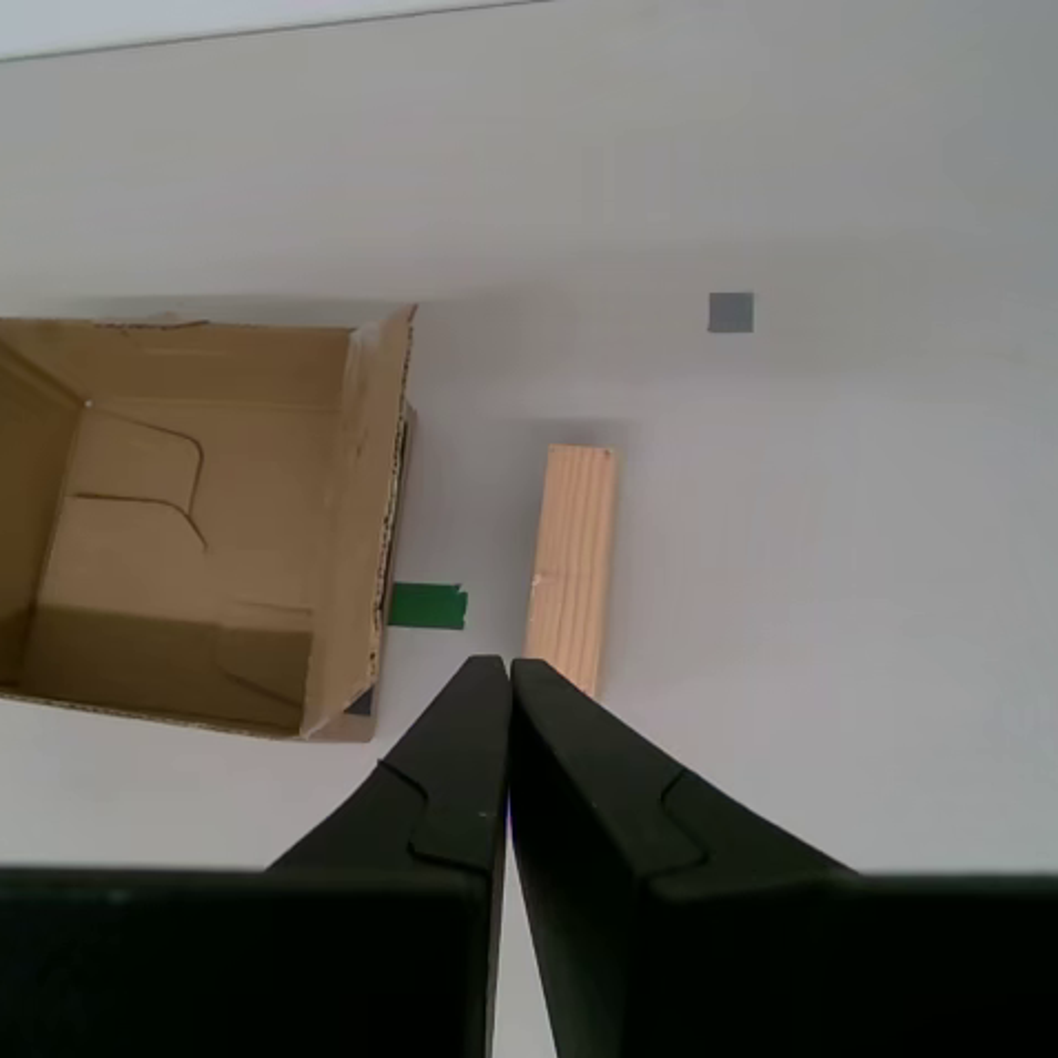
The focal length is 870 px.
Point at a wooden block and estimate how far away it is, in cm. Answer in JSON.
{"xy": [580, 486], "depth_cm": 43.1}
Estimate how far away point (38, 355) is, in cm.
51.0
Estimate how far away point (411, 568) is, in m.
0.504
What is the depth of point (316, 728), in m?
0.359
